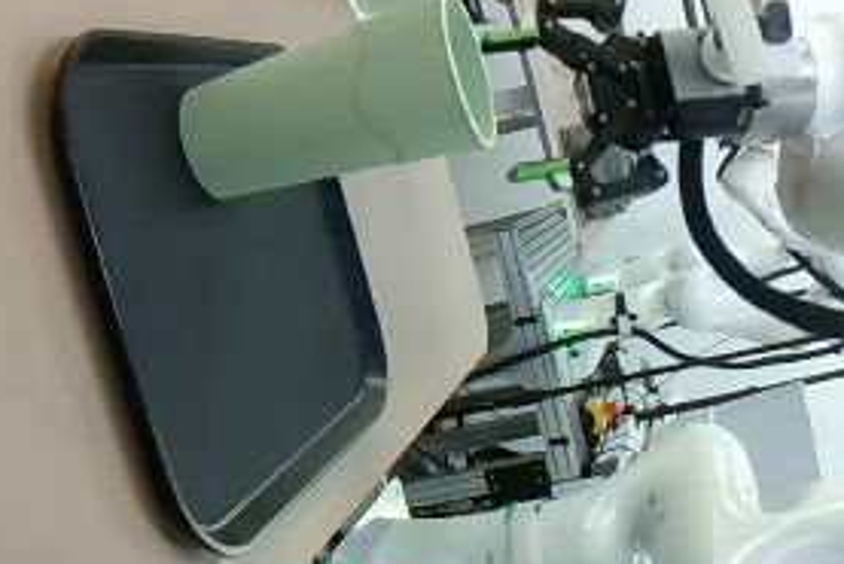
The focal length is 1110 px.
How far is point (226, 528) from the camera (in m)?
0.540
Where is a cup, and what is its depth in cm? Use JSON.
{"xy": [397, 89], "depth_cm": 51.8}
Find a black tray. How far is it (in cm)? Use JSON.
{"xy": [233, 303], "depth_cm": 61.1}
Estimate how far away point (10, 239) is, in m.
0.419
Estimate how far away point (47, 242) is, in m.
0.445
